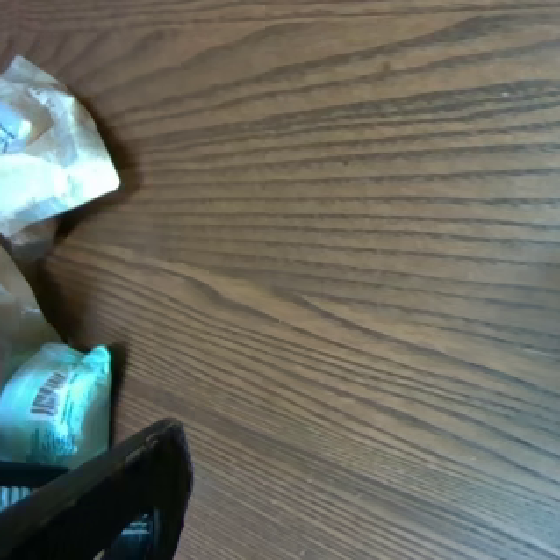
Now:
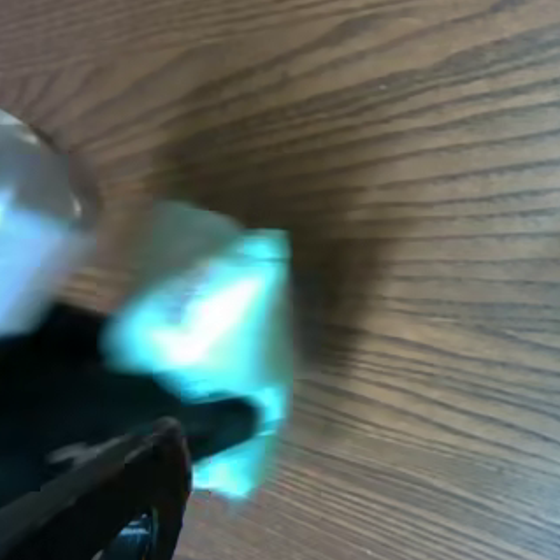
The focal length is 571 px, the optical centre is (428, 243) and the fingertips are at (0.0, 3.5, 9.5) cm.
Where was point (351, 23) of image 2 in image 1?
[477, 22]
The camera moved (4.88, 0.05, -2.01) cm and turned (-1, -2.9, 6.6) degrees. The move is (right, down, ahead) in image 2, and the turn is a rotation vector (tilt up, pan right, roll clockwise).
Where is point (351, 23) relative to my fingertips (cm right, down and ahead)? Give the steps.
Same point in image 1: (477, 22)
Lens distortion: small
Corrected for the turn = (477, 22) rotated by (1, 2.9, -6.6) degrees = (480, 4)
Parallax in x = 480 − 351 = 129 px
Pixels from centre = 480 − 428 = 52 px
Depth = (focal length × move right − pixels from centre × move ahead) ÷ parallax = (571 × 4.88 − 52 × (-2.01)) ÷ 129 = (2786.48 − (-104.52)) ÷ 129 = 2891 ÷ 129 = 22.4 cm
Right of the camera = (x − centre x) × depth ÷ focal length = (351 − 428) × 22.4 ÷ 571 = -3.0 cm
Down from the camera = (y − centre y) × depth ÷ focal length = (23 − 243) × 22.4 ÷ 571 = -8.6 cm
Offset = (right, down, depth) − fingertips = (-3.0, -8.6, 22.4) − (0.0, 3.5, 9.5) = (-3.0, -12.1, 12.9) cm
Would closing now pinch that exact spot? no
